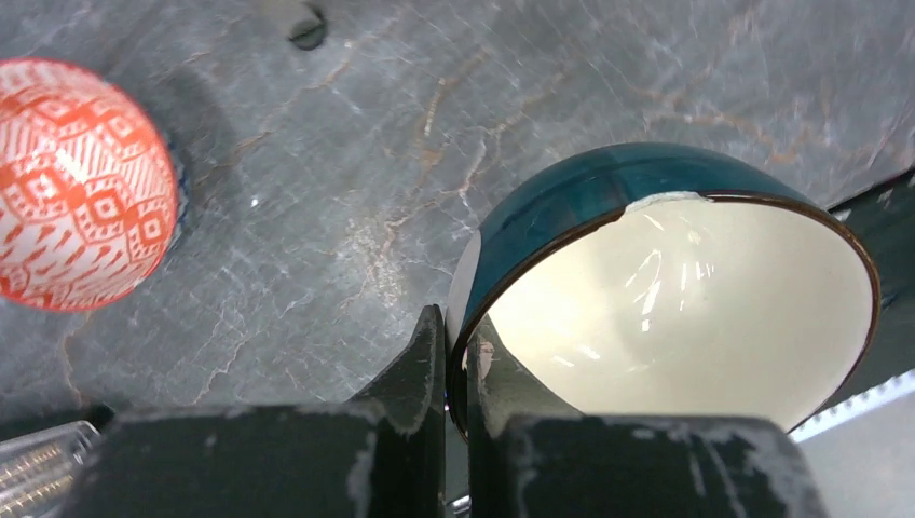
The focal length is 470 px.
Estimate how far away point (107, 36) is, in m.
0.258
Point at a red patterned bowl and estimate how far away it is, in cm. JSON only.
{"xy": [86, 175], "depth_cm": 26.0}
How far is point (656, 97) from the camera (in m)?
0.267
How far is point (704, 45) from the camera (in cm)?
26.3
